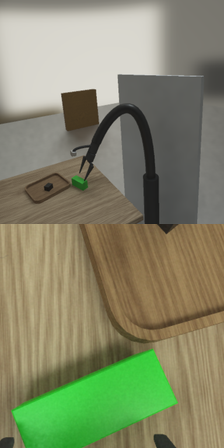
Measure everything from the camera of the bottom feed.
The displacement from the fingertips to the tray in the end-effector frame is 79 mm to the right, 81 mm up and 112 mm forward.
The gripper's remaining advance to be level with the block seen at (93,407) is 20 mm.
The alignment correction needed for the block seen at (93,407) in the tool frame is 6 mm to the right and 6 mm up.
